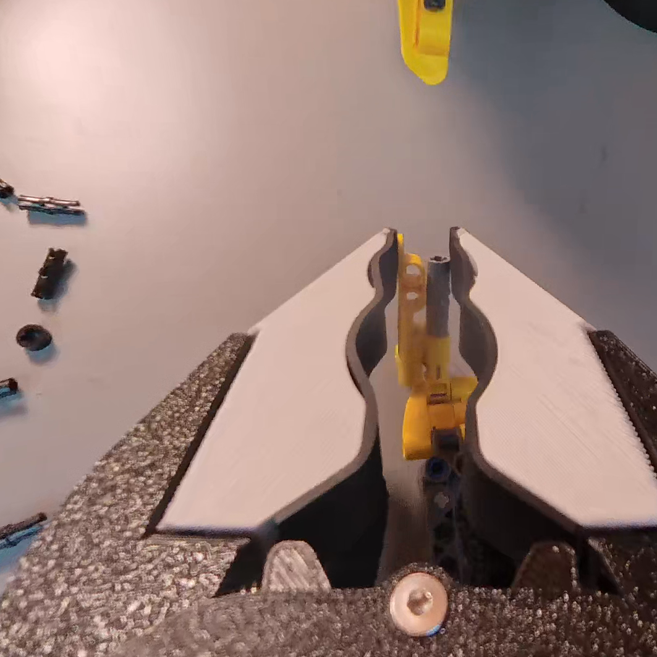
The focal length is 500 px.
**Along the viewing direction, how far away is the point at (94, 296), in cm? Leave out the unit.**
17.6

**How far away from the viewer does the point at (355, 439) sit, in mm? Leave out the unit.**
77

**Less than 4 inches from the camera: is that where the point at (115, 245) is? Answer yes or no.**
no

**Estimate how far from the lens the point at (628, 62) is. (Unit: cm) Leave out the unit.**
21.7

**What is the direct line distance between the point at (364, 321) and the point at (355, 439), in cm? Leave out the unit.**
3.0

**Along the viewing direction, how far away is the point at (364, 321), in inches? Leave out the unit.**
4.0

